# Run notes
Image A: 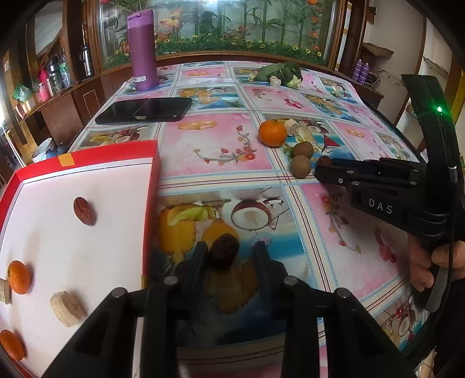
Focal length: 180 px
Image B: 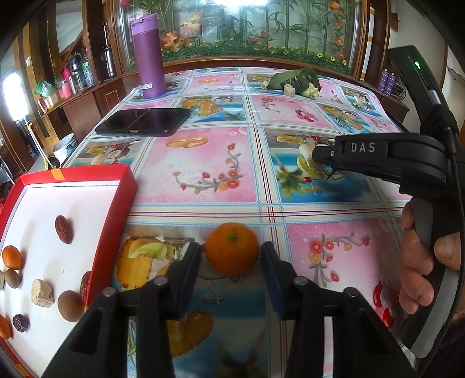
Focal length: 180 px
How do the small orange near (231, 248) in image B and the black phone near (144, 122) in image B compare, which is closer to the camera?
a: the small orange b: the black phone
a
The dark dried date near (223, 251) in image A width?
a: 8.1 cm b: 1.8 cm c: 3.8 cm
b
